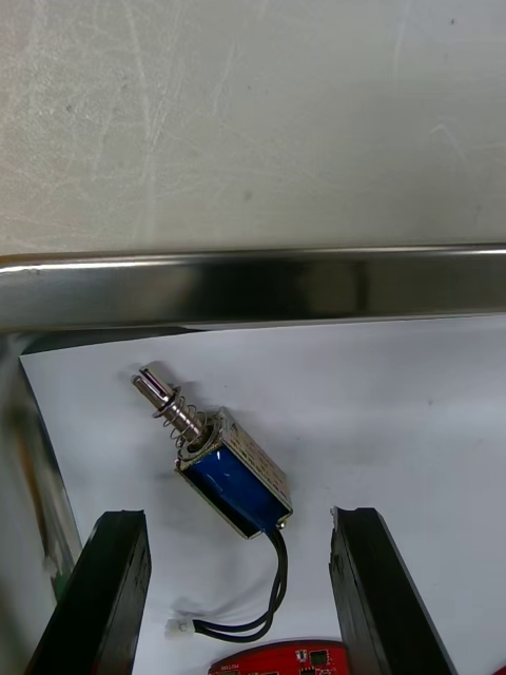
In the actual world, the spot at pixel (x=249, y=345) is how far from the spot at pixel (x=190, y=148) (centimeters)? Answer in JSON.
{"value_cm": 4.7}
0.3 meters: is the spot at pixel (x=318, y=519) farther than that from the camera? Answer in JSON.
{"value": false}
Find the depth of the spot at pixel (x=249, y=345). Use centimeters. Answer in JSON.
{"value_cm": 10.3}
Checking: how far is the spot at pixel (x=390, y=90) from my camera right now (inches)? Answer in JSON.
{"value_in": 3.4}
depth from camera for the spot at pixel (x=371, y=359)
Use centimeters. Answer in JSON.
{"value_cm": 10.6}
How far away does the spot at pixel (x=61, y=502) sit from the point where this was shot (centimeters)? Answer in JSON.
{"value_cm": 11.4}
